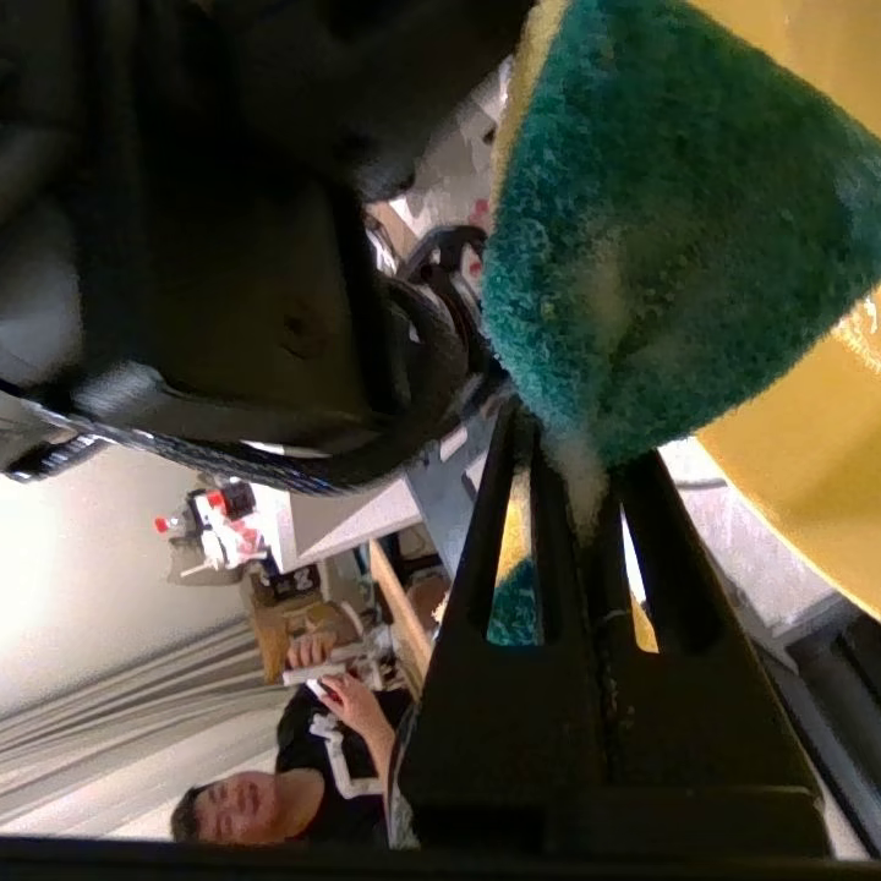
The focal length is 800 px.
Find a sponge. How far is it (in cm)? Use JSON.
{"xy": [710, 212], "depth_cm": 9.3}
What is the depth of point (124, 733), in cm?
429.7
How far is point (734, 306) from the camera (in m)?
0.095
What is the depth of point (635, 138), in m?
0.092
